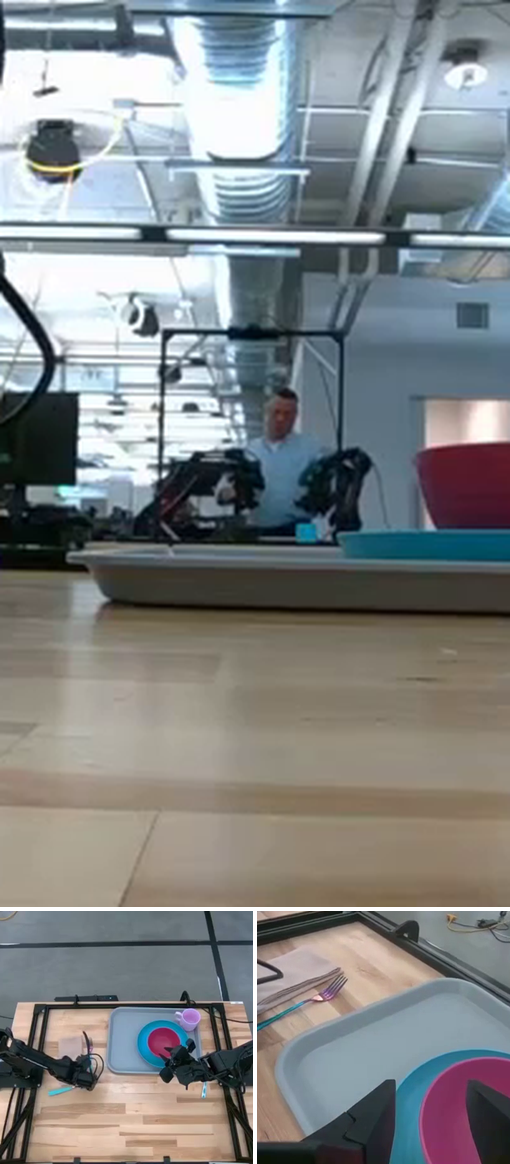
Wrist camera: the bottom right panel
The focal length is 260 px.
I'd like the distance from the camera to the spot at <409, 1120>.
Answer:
It's roughly 28.0 centimeters from the lens.
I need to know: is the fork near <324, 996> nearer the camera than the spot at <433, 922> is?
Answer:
yes
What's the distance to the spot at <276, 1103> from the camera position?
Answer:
About 31.5 centimeters from the camera.
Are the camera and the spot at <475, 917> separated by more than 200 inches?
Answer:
no
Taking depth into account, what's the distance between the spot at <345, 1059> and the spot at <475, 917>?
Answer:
321.1 centimeters
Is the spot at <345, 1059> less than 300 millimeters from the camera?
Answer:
no
